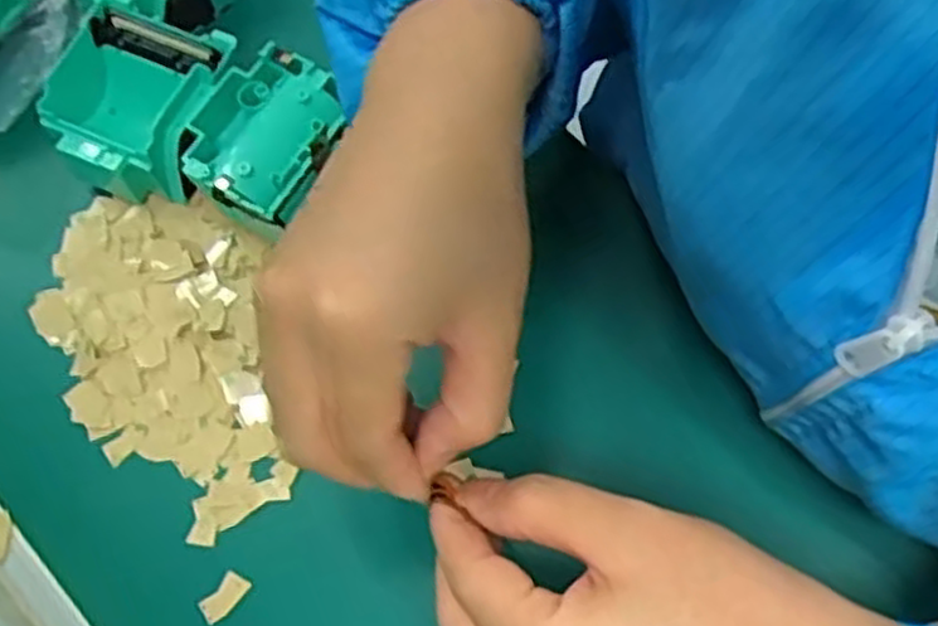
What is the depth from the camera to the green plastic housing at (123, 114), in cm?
41.6
